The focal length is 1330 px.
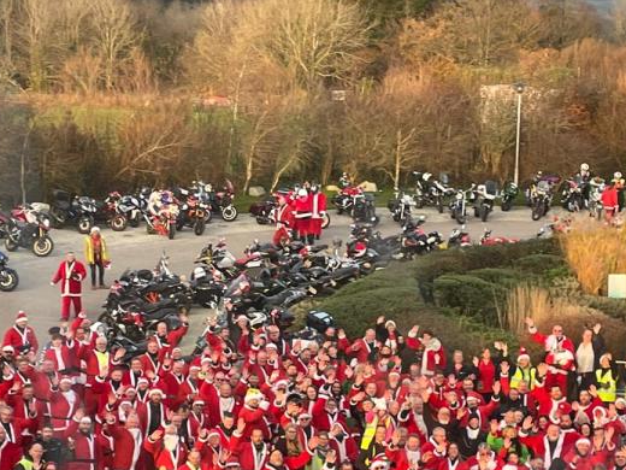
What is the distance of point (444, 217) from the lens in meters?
35.6

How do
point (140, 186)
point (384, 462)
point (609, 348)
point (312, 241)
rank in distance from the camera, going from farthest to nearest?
point (140, 186) > point (312, 241) > point (609, 348) > point (384, 462)

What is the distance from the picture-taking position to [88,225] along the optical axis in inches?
1272

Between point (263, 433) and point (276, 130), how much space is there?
2837cm

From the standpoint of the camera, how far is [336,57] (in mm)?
50521

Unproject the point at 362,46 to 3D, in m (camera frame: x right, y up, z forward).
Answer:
(2.00, 7.50, 53.15)

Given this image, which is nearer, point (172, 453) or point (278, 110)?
point (172, 453)

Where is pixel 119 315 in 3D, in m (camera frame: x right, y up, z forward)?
(-2.96, -1.23, 20.40)

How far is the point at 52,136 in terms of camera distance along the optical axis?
36045 millimetres

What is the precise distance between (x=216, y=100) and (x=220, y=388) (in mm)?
30775

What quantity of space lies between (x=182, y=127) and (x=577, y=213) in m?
11.7

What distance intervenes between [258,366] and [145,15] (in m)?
55.0

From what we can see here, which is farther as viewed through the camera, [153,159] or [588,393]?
[153,159]

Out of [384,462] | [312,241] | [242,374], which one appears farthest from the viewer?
[312,241]

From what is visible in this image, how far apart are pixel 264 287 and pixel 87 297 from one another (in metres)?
4.20

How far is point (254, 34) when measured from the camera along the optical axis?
50.0 metres

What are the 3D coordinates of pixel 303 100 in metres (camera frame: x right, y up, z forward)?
(-0.28, 4.21, 41.84)

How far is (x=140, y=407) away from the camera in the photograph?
1369 cm

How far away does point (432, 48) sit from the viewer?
178 feet

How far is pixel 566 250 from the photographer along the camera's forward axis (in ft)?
80.7

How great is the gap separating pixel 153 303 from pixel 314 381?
22.8 feet

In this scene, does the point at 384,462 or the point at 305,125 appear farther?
the point at 305,125

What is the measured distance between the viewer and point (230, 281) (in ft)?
76.5
